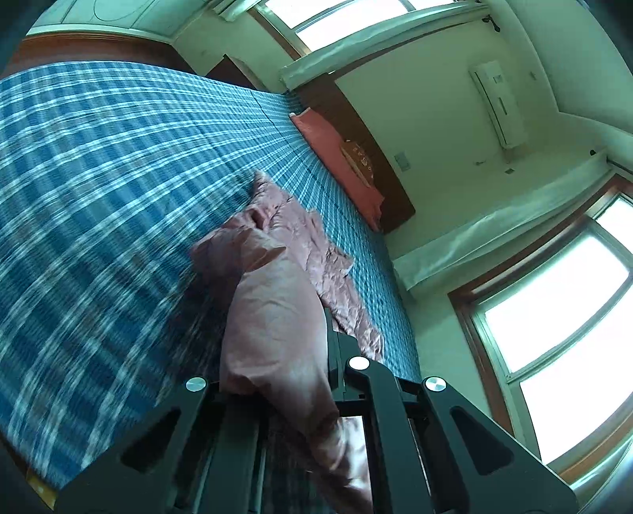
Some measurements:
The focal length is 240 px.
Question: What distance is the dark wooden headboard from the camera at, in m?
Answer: That's 1.93 metres.

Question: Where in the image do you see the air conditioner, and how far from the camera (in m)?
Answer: (498, 103), 1.37 metres

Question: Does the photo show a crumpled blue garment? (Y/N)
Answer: N.

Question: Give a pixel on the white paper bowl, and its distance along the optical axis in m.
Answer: I can't see the white paper bowl here.

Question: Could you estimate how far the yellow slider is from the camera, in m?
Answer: This image doesn't seem to have a yellow slider in it.

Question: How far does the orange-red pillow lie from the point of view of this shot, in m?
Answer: 1.52 metres, roughly.

